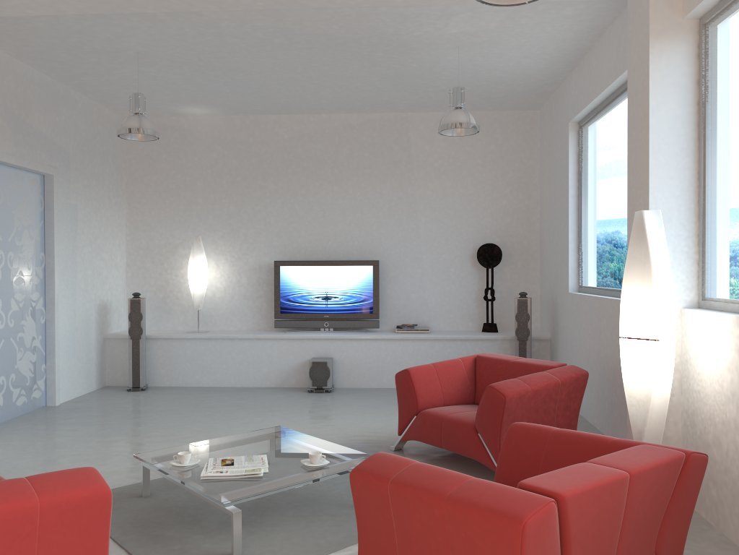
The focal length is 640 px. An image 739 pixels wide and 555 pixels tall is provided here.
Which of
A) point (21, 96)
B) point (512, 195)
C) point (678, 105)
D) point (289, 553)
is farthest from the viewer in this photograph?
point (512, 195)

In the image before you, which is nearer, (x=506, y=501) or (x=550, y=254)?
(x=506, y=501)

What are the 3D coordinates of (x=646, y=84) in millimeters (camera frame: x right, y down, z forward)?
(1757, -1226, 4064)

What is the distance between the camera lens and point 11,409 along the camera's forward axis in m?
6.26

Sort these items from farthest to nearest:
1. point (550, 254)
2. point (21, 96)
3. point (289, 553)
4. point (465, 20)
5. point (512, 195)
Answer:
point (512, 195) > point (550, 254) > point (21, 96) > point (465, 20) > point (289, 553)

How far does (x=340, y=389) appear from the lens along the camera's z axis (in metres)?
7.78

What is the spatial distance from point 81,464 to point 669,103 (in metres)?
4.80

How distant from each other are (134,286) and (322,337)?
110 inches

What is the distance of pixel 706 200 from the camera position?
12.9ft

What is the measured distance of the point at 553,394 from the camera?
4.47 meters

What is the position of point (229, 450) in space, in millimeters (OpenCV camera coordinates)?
(-900, 1108, 4103)

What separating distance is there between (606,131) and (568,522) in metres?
4.69

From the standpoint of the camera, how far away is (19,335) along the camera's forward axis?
6.39 metres

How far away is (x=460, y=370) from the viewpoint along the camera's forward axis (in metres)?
5.21

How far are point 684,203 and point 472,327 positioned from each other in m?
4.54

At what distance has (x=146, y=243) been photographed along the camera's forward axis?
28.2 ft

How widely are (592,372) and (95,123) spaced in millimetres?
6339

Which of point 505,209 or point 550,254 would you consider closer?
point 550,254

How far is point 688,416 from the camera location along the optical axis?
3.92 metres

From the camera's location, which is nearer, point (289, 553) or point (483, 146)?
point (289, 553)

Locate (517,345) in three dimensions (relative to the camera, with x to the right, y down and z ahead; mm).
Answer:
(1722, 792, 7430)

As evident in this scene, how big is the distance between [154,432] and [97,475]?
3.43 m

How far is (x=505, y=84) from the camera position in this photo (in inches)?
281
